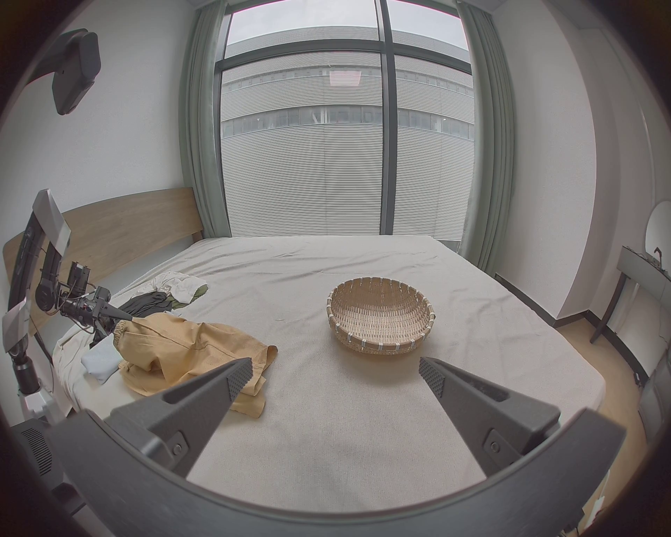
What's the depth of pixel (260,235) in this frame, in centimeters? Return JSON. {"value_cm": 151.9}
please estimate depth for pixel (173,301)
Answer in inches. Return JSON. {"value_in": 21.5}
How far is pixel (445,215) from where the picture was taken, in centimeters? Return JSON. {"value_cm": 133.7}
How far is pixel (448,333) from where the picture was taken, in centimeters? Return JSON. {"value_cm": 42.2}
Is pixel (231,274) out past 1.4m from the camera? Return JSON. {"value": false}
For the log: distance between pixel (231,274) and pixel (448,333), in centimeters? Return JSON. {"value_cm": 87.5}
